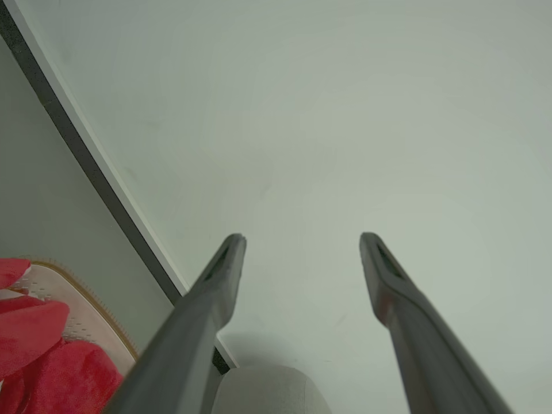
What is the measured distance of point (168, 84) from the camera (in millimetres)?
558

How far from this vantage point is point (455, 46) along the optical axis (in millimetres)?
476

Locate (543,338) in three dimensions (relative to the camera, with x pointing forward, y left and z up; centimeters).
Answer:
(70.9, -76.9, -37.9)

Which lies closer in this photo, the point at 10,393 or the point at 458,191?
the point at 10,393

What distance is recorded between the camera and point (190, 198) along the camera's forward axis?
25.75 inches

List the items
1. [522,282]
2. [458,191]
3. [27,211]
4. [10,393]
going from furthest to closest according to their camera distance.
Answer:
[522,282] > [458,191] > [27,211] > [10,393]

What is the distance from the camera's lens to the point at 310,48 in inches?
19.94

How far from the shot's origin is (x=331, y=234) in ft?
2.147

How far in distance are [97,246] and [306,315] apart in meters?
0.538

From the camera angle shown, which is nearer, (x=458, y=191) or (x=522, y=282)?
(x=458, y=191)

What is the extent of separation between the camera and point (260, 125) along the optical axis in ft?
1.872

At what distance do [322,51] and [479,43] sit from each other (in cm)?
27.7

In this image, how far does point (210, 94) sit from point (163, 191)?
9.66 inches

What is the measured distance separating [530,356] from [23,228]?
50.73 inches

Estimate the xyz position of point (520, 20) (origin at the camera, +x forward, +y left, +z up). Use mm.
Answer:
(443, -418, 322)

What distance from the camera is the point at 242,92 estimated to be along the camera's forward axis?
0.549 metres

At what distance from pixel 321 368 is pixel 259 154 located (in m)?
0.692

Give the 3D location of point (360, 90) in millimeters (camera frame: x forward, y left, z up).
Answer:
(524, -159, 220)

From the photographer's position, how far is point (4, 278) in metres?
0.311

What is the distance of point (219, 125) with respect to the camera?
0.580 meters

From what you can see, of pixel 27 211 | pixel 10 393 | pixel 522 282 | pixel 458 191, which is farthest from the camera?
pixel 522 282

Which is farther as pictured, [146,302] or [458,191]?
[146,302]

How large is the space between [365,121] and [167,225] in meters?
0.509
